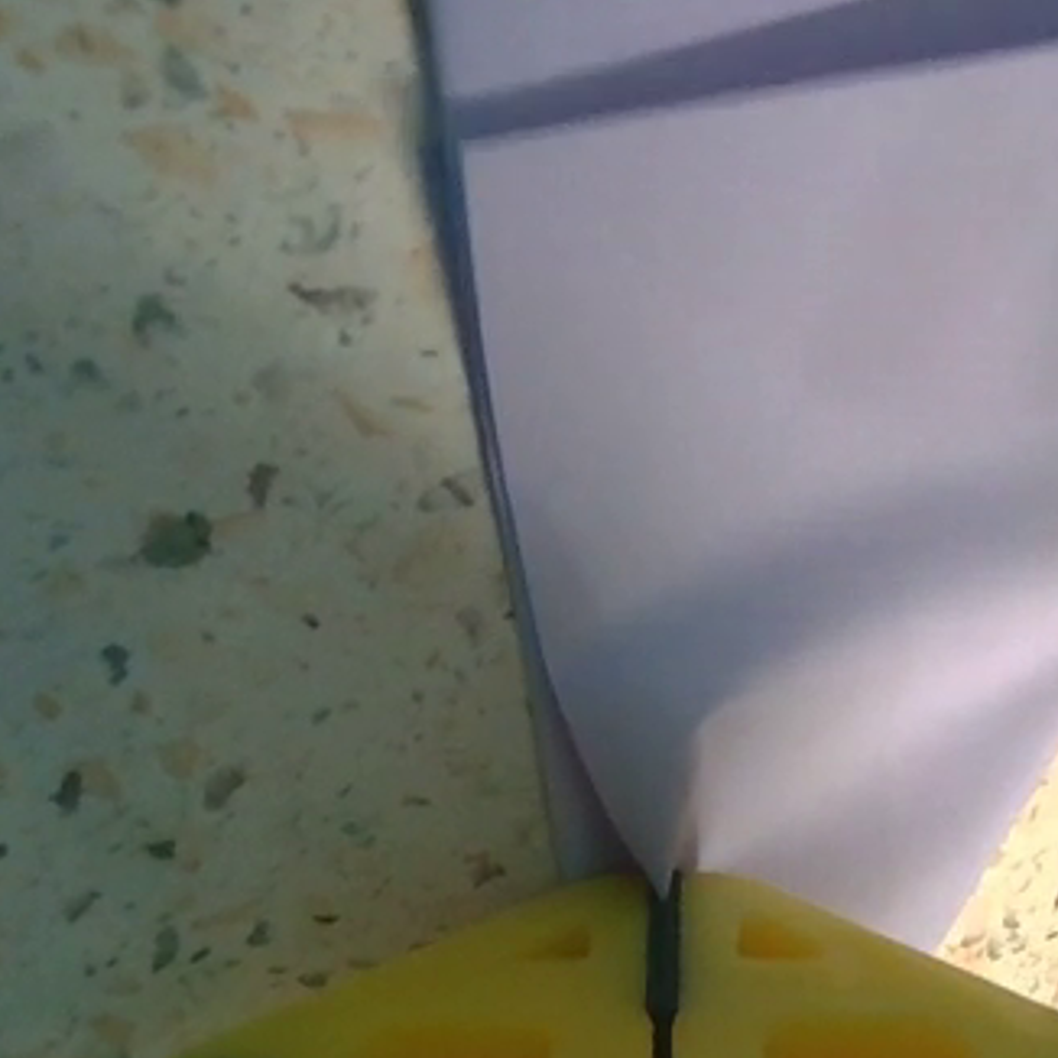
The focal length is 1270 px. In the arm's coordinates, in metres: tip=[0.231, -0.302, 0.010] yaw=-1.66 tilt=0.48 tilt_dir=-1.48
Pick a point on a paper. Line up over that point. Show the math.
Paper: pixel (881, 40)
Going straight down, the gripper lands at: (653, 926)
Offset right in the picture ≈ 0.013 m
Offset up in the picture ≈ 0.062 m
Picture right, in the arm's axes = (cos(yaw), sin(yaw)) = (cos(-1.66), sin(-1.66)) = (-0.089, -0.996)
Picture up, in the arm's axes = (-sin(yaw), cos(yaw)) = (0.996, -0.089)
Move = offset right × picture right + offset up × picture up = 0.013 × (-0.089, -0.996) + 0.062 × (0.996, -0.089) = (0.061, -0.018) m
Goal = tip + move = (0.231, -0.302) + (0.061, -0.018) = (0.292, -0.320) m
Distance to move = √(0.061² + (-0.018)²) = 0.064 m
Lined up already (within 0.02 m)? 0.064 ≥ 0.02, so no
